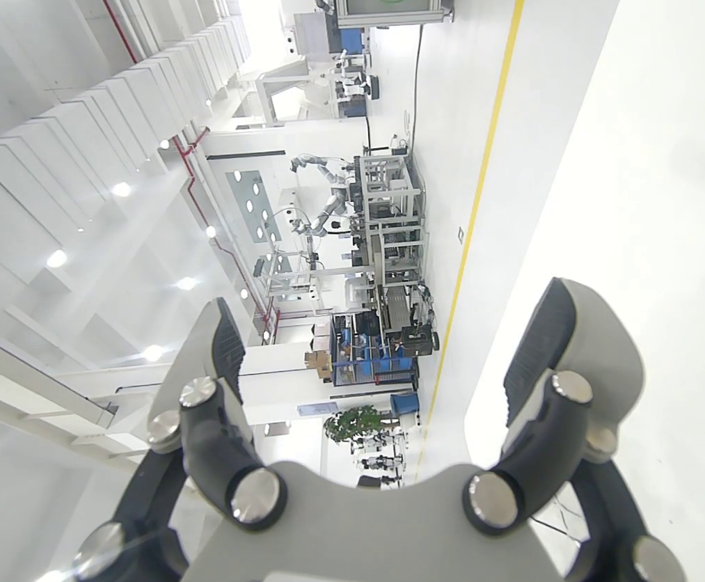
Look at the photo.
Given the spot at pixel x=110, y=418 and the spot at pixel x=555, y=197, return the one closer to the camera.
spot at pixel x=555, y=197
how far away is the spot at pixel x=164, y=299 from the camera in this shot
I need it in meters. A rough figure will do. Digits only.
5.7
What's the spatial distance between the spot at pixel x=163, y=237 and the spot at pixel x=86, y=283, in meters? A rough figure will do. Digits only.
1.5
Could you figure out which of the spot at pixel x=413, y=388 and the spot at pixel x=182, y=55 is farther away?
spot at pixel x=413, y=388
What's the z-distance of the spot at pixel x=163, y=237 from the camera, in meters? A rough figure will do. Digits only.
5.4
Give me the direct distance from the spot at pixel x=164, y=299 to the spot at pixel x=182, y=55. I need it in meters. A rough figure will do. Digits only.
3.7
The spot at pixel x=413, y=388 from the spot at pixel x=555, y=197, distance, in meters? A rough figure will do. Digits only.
6.2
